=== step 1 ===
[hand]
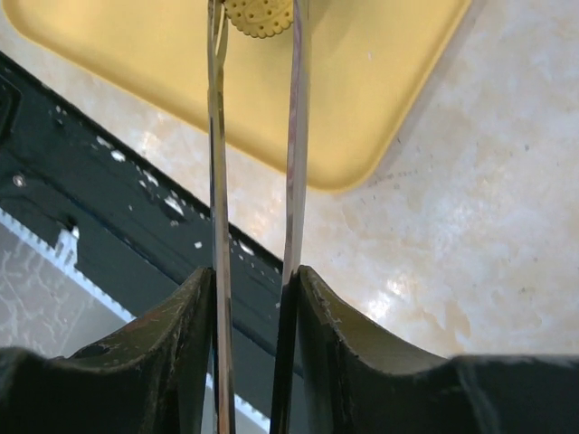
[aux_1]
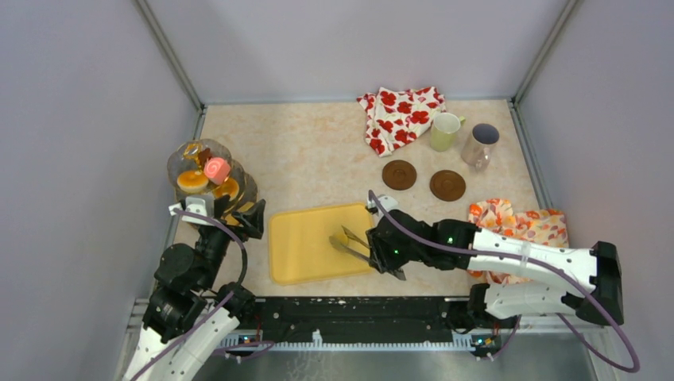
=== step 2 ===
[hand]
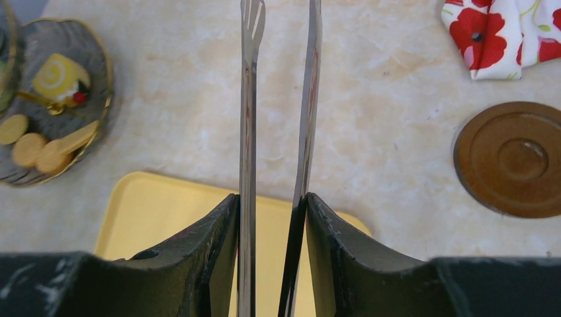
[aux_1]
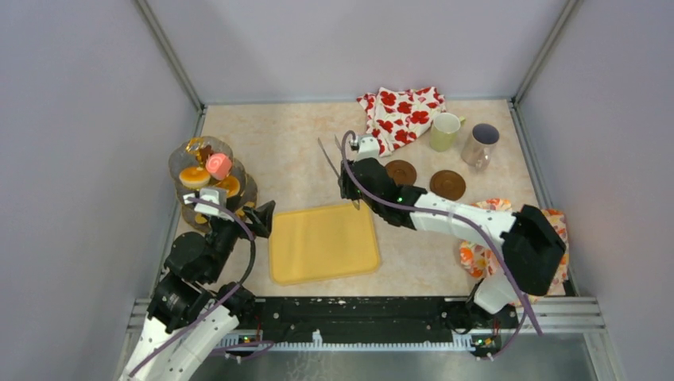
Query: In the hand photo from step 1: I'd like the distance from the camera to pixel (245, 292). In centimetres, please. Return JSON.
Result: {"result_cm": 30.5}
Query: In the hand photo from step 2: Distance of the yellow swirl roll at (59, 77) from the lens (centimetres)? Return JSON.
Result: {"result_cm": 35.9}
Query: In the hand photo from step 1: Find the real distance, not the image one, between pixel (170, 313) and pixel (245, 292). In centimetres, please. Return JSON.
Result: {"result_cm": 21.4}
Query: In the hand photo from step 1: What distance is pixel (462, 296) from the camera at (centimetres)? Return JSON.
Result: {"result_cm": 27.3}
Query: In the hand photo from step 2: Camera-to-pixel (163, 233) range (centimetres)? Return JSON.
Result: {"result_cm": 32.8}
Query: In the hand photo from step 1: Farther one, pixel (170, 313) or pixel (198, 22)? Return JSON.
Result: {"result": "pixel (198, 22)"}
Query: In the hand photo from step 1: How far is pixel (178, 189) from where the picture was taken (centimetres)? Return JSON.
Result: {"result_cm": 30.1}
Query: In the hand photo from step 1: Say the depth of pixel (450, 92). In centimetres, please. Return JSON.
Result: {"result_cm": 24.5}
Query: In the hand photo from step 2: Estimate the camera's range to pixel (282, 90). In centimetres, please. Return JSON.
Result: {"result_cm": 33.7}
